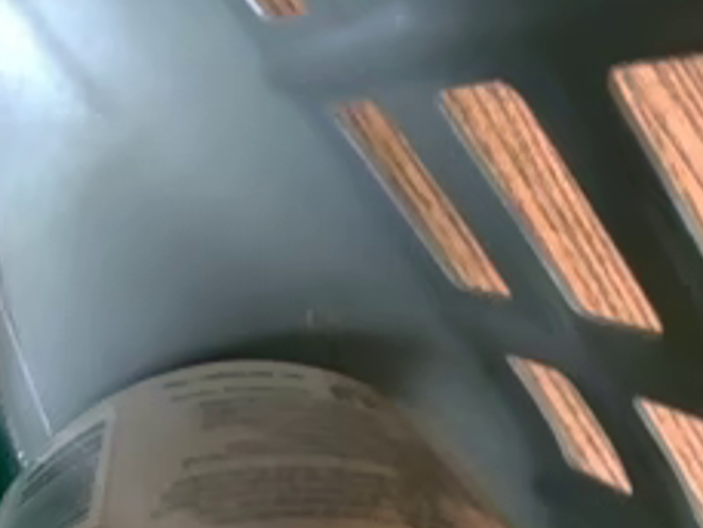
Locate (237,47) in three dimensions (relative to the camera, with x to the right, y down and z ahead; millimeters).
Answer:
(-13, -23, 111)

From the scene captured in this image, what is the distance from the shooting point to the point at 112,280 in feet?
0.382

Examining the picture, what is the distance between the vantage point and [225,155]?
114mm

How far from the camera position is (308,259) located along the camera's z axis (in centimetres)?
12.0

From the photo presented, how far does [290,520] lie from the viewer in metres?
0.083

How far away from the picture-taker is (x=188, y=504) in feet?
0.285

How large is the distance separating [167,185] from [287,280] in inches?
0.73

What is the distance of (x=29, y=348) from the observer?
116 millimetres

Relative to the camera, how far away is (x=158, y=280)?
11.8 centimetres

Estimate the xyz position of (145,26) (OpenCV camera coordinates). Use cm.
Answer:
(-2.2, -2.5, 10.9)

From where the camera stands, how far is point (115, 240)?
4.51 inches

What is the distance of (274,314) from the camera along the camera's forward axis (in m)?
0.122

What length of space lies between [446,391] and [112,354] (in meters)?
0.042

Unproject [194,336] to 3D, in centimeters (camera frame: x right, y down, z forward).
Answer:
(-1.9, 0.9, 12.1)
